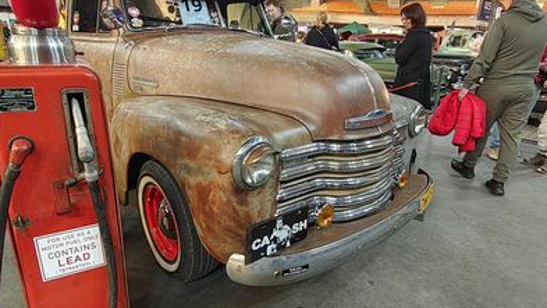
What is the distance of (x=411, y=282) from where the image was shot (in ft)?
7.41

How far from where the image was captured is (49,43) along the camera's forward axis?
4.10 feet

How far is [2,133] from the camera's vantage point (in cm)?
122

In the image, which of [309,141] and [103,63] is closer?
[309,141]

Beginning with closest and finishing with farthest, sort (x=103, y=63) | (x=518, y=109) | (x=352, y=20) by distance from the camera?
1. (x=103, y=63)
2. (x=518, y=109)
3. (x=352, y=20)

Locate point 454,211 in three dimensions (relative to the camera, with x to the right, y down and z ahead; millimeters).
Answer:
(1667, 519, 3206)

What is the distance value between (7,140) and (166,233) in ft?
3.68

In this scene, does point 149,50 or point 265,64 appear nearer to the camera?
point 265,64

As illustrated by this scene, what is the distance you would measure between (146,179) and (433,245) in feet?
6.96

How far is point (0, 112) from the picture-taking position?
119cm

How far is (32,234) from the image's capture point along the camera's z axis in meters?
1.35

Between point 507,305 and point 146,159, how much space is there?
7.59 feet

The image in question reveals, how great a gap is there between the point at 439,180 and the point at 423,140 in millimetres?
1845

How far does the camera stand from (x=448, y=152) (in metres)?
4.95

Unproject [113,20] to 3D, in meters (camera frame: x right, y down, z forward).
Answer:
(-1.12, -0.94, 2.41)

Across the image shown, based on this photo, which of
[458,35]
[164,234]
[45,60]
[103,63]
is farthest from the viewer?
[458,35]

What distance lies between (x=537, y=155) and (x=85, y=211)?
5.26 meters

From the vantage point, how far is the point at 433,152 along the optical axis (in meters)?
4.93

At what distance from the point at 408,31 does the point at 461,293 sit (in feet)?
9.21

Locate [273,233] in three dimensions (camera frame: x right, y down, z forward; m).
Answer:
(0.00, 0.34, 1.54)

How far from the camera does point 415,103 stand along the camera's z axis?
2606 millimetres

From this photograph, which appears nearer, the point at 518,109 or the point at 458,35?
the point at 518,109

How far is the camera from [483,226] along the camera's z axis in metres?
2.97
